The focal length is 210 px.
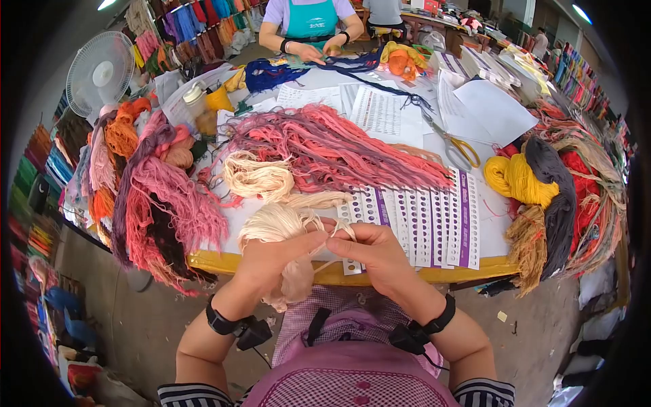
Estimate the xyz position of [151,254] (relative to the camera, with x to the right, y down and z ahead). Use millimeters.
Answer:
(-401, 116, 346)

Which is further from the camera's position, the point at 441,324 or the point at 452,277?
the point at 452,277

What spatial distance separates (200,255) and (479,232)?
2.019 ft

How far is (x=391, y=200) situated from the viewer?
415 mm

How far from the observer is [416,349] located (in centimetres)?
23.7

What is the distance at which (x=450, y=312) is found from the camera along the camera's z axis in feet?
0.757

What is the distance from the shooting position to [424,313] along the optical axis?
0.755 feet

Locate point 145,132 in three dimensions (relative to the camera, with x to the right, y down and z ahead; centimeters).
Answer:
(-49.1, -19.3, 38.1)

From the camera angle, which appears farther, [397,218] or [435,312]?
[397,218]

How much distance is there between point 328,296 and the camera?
1.638ft

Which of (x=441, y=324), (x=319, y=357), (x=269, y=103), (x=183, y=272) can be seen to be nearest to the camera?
(x=441, y=324)

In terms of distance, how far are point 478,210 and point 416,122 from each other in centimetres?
29.6

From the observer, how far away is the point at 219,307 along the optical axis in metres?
0.230

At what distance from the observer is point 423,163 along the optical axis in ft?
1.406

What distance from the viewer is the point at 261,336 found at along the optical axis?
0.234m

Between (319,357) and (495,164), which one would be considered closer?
(319,357)

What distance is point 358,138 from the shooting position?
0.486m

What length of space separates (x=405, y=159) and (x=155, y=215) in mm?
604

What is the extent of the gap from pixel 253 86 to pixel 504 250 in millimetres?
951

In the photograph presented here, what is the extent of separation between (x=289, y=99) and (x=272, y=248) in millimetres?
549

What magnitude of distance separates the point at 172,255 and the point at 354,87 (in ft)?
2.408

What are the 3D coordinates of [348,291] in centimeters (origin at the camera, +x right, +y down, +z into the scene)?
(6.2, 23.8, 53.5)

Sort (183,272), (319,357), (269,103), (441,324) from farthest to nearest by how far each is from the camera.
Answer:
(269,103) > (183,272) > (319,357) > (441,324)
